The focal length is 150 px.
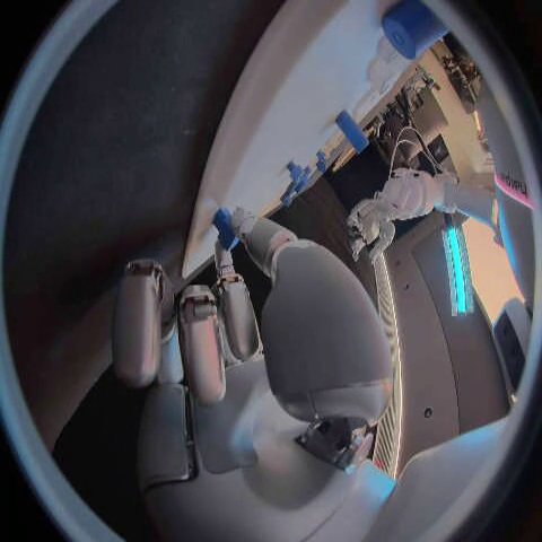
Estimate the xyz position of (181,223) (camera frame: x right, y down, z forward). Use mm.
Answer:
(-64, -29, 102)

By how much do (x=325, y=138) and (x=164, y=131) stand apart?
200 mm

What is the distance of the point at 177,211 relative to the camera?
88 mm

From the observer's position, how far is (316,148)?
0.184 metres

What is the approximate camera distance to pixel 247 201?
149mm

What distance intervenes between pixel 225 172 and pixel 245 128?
25 millimetres

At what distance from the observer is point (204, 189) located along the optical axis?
85mm

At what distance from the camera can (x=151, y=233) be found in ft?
0.262

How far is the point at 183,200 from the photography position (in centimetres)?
8.5

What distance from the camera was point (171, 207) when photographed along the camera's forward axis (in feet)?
0.261

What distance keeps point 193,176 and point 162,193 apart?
0.020 m

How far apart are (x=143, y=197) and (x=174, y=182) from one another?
0.058 ft

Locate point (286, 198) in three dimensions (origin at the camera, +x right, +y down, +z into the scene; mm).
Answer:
(40, -117, 294)

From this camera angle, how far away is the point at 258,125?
60 millimetres

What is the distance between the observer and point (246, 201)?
0.478ft

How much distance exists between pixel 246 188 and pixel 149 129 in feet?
0.277

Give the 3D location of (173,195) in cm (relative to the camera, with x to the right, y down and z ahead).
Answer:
(-5.4, -3.5, 7.5)
